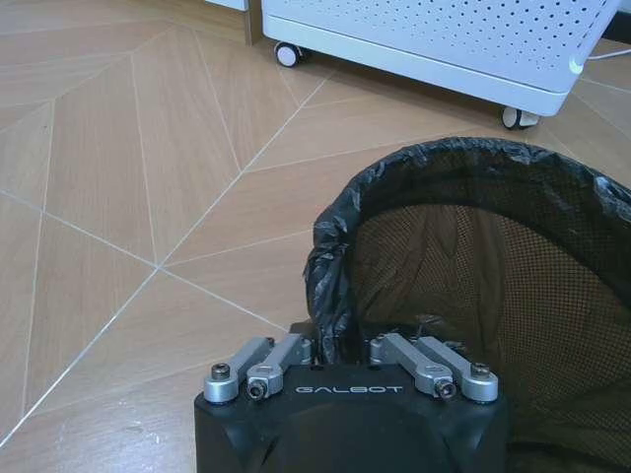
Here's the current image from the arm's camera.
### the depth at the white perforated appliance located at (444, 40) in centimeters? Digits only.
62.3

### Give me the range from the camera to the spot at pixel (35, 455). Use centimeters. Digits only.
36.3

### Which is at less depth: the spot at pixel (151, 78) or the spot at pixel (54, 430)?
spot at pixel (54, 430)

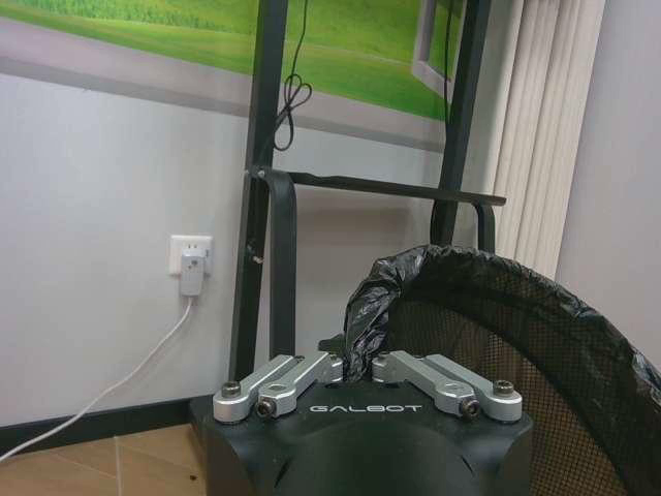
### the depth at the spot at pixel (386, 28) in centimeters? Digits only.
96.6

### Give me the range from the camera to the spot at pixel (104, 466). Use centimeters. Digits only.
76.1

### Which is at less depth: the spot at pixel (468, 322) or the spot at pixel (53, 115)?
spot at pixel (468, 322)

